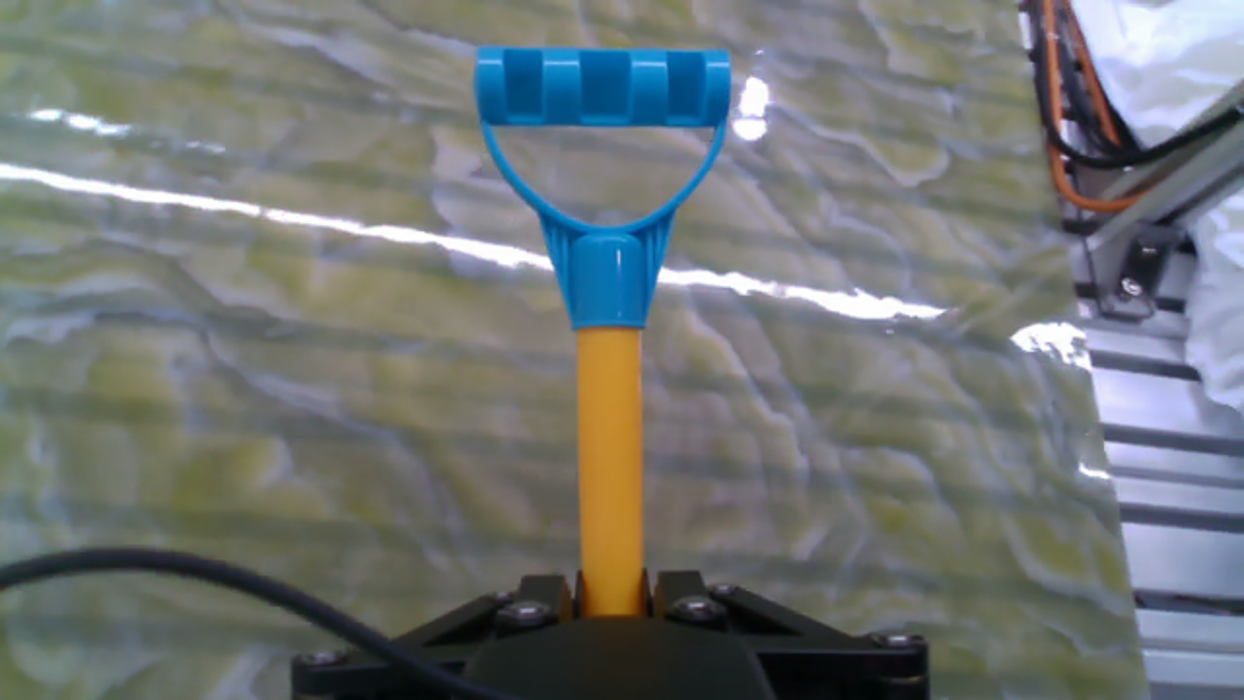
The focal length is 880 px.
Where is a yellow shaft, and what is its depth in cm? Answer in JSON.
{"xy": [611, 397], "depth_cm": 15.8}
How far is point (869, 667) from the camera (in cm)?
12.2
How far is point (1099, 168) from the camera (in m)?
0.475
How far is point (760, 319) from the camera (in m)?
0.411
